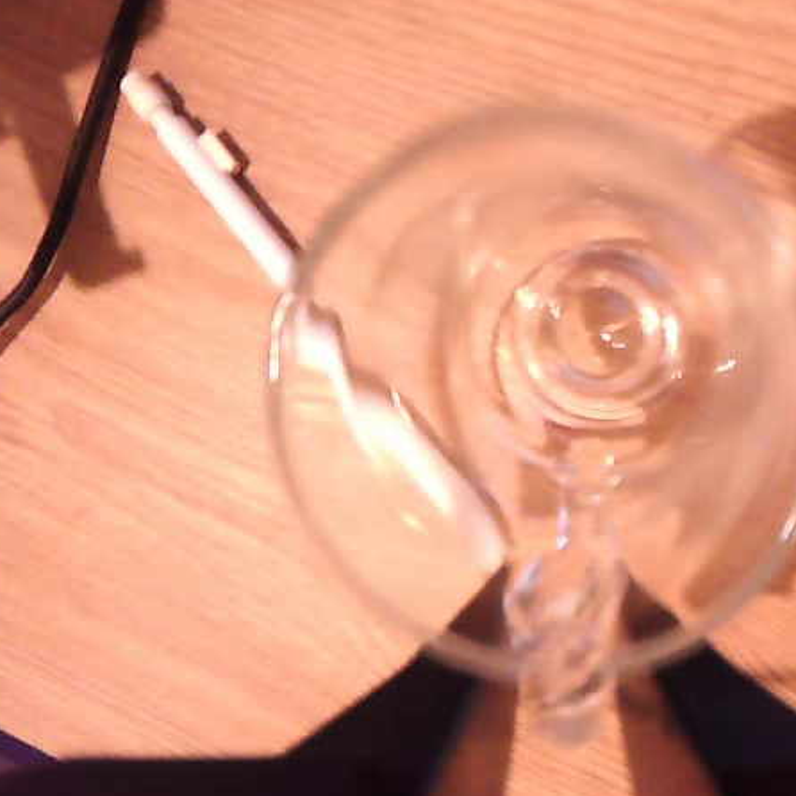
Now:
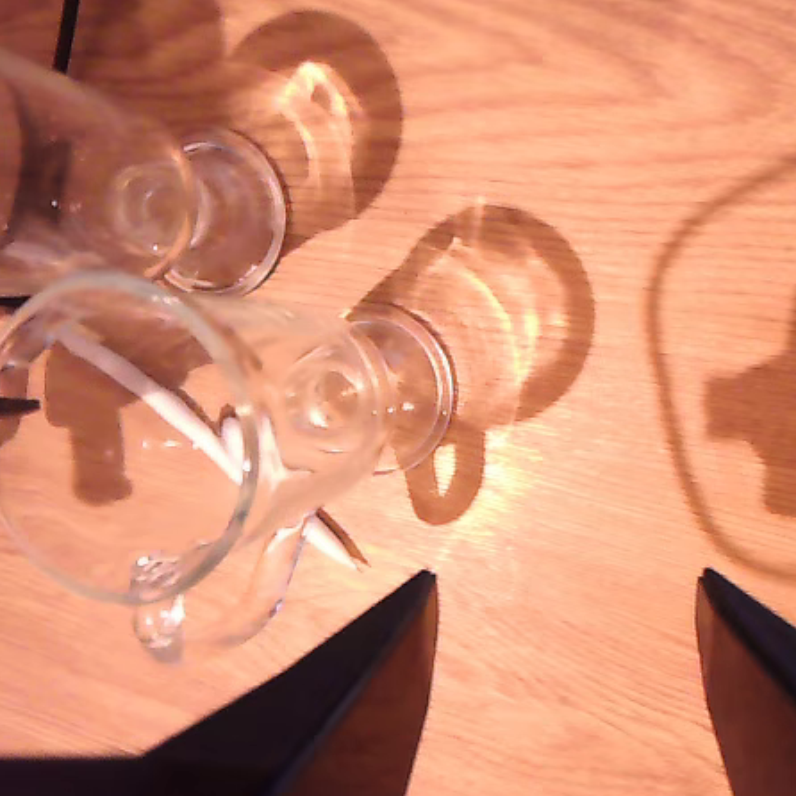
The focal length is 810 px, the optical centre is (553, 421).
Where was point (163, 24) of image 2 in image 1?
out of view
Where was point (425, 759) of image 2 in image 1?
[549, 794]
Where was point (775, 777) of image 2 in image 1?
on the gripper
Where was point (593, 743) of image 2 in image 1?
out of view
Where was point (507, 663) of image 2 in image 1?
hidden
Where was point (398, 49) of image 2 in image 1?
out of view
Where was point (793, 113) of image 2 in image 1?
out of view
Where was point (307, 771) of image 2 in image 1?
on the gripper
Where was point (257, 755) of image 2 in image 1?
on the gripper
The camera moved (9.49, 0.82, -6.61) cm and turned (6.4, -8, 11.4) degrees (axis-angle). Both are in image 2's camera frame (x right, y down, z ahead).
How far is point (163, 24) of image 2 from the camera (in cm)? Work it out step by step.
Same point in image 1: out of view, so can't triangulate
Depth ≈ 26.6 cm
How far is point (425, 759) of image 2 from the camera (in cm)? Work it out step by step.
Same point in image 1: (549, 794)
Lens distortion: small
With the camera's turn undone = (549, 794) rotated by (-6.4, 8, -11.4) degrees = (755, 898)
Disparity in x = 755 - 425 = 330 px
Pixels from centre = 755 - 553 = 202 px
Depth = (focal length × move right - pixels from centre × move ahead) / disparity = (810 × 9.49 - 202 × (-6.61)) / 330 = (7686.9 - (-1335.22)) / 330 = 9022.12 / 330 = 27.3 cm
